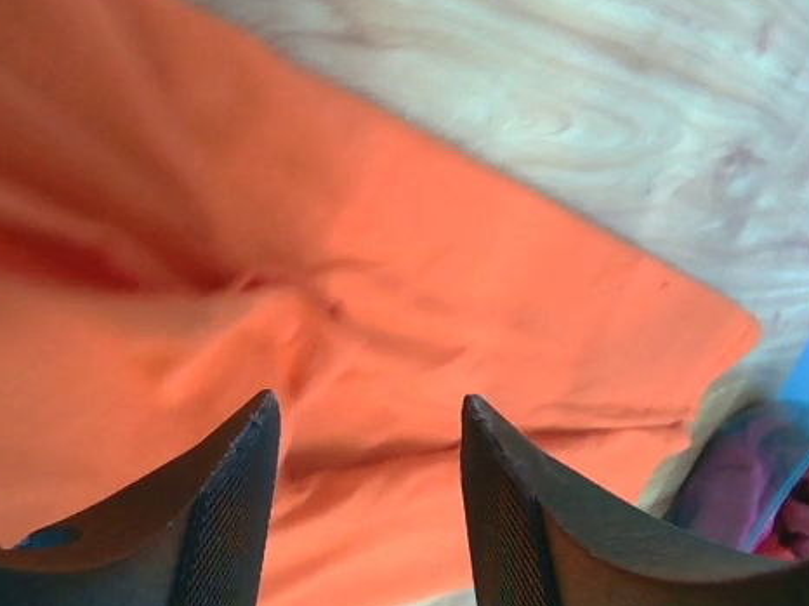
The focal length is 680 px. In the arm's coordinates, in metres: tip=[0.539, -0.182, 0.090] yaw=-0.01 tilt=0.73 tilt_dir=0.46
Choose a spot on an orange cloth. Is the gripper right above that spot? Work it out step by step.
Orange cloth: pixel (96, 223)
Where the gripper would land: (230, 295)
Gap right in the picture ≈ -0.030 m
Gap up in the picture ≈ 0.029 m
Picture right, in the arm's axes = (cos(yaw), sin(yaw)) = (cos(-0.01), sin(-0.01)) = (1.000, -0.010)
Picture up, in the arm's axes = (-sin(yaw), cos(yaw)) = (0.010, 1.000)
Move = gap right × picture right + gap up × picture up = -0.030 × (1.000, -0.010) + 0.029 × (0.010, 1.000) = (-0.030, 0.029) m
New position = tip + move = (0.539, -0.182) + (-0.030, 0.029) = (0.509, -0.153) m
Length of the move = √((-0.030)² + 0.029²) = 0.042 m
Lined up (within 0.02 m)? 0.042 ≥ 0.02, so no
